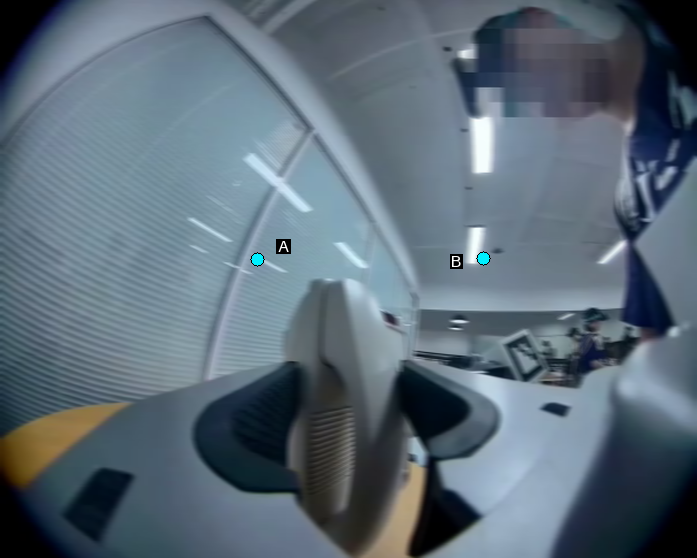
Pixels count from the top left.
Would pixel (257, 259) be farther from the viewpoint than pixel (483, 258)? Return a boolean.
False

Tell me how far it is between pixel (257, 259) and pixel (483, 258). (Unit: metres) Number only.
4.58

